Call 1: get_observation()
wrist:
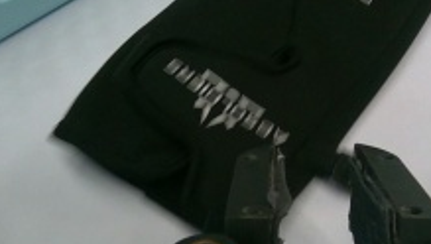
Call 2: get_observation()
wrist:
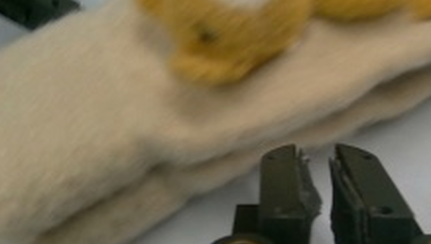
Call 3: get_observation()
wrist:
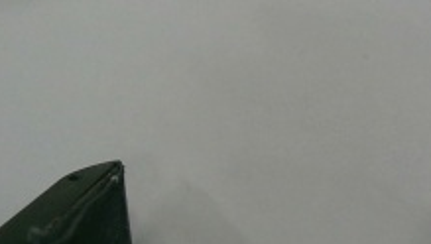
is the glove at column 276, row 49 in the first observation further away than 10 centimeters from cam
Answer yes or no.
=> yes
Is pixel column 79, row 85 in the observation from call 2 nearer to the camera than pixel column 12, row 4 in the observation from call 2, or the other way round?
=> pixel column 79, row 85 in the observation from call 2
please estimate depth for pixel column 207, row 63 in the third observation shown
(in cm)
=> 13.0 centimeters
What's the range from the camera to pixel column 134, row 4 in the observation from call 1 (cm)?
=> 21.7 centimeters
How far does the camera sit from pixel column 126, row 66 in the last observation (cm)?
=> 13.3 centimeters
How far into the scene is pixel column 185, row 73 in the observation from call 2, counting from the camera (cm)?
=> 12.9 centimeters
